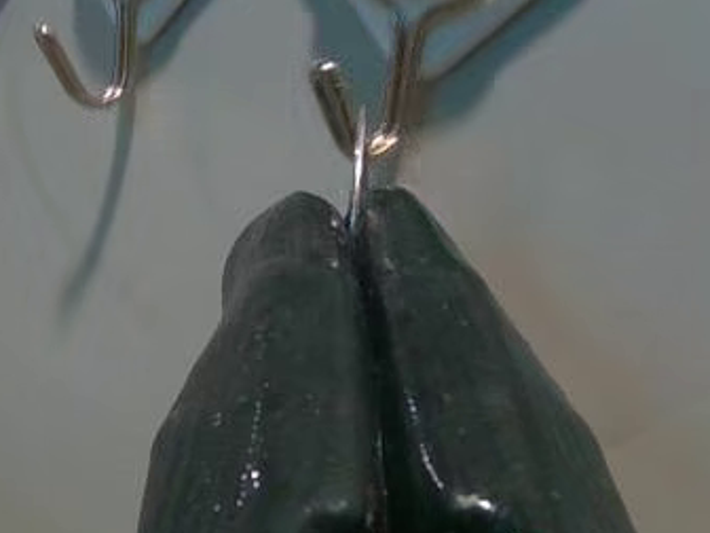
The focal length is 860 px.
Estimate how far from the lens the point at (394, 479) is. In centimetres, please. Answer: Maybe 6.4 cm.
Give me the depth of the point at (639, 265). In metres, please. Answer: Around 0.110 m.
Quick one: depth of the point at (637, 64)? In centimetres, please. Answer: Roughly 10.6 cm from the viewpoint.
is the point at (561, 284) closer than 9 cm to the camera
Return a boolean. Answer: False
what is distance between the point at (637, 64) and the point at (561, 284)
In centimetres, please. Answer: Approximately 3.0 cm.
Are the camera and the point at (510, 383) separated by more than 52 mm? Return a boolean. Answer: True
